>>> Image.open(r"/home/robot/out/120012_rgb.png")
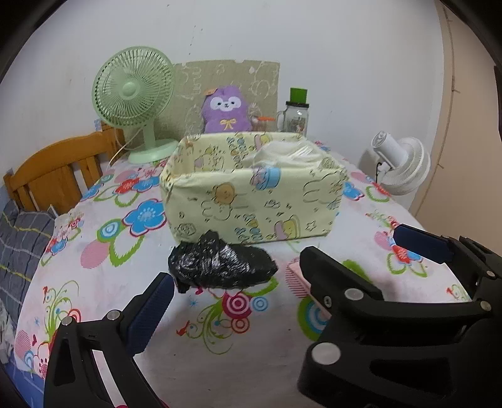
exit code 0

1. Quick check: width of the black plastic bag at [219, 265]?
4.9 cm.
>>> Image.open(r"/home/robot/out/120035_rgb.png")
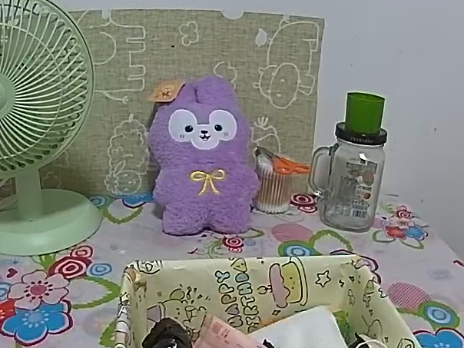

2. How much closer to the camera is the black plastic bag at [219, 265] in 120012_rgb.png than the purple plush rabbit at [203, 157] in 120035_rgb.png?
43.1 cm.
